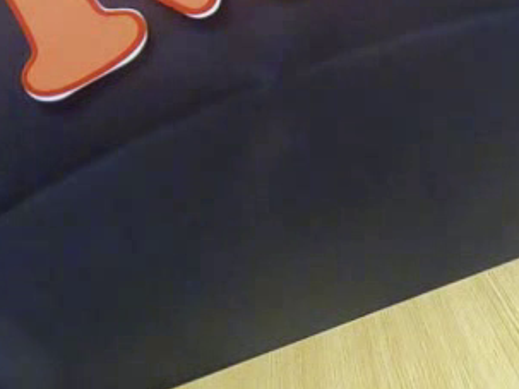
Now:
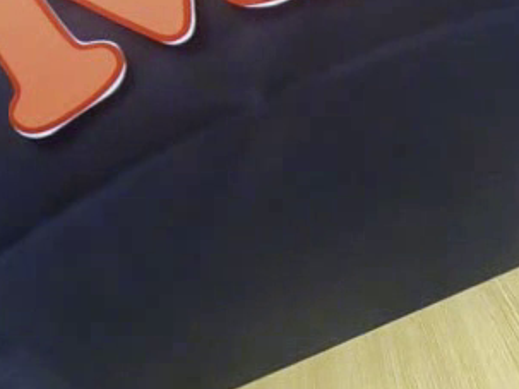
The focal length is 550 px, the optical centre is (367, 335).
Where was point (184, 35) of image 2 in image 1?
[209, 9]
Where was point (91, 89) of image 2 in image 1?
[109, 57]
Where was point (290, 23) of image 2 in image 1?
[314, 6]
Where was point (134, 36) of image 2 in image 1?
[159, 7]
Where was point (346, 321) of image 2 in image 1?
[336, 307]
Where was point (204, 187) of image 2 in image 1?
[210, 163]
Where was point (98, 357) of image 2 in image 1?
[82, 333]
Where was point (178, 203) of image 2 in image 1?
[183, 177]
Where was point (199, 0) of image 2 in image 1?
out of view
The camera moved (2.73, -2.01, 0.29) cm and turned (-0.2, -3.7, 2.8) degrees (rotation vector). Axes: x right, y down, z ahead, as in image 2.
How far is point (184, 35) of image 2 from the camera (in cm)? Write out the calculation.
Same point in image 1: (209, 9)
Lens distortion: too large to triangulate
Estimated depth ≈ 35.0 cm
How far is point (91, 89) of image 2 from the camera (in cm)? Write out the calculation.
Same point in image 1: (109, 57)
Lens distortion: too large to triangulate
Estimated depth ≈ 37.0 cm
